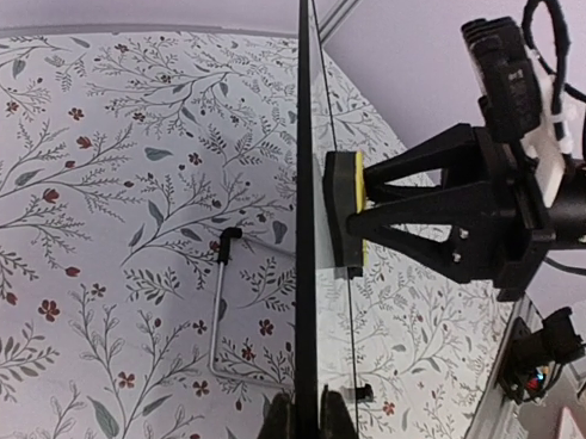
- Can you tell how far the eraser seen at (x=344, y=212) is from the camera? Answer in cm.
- 21.8 cm
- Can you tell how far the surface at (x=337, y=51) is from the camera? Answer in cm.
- 88.8 cm
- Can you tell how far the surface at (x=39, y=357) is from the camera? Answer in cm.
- 24.6 cm
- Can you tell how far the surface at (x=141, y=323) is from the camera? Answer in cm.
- 31.0 cm
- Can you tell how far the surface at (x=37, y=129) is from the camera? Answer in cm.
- 33.9 cm
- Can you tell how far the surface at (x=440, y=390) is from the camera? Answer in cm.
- 46.6 cm
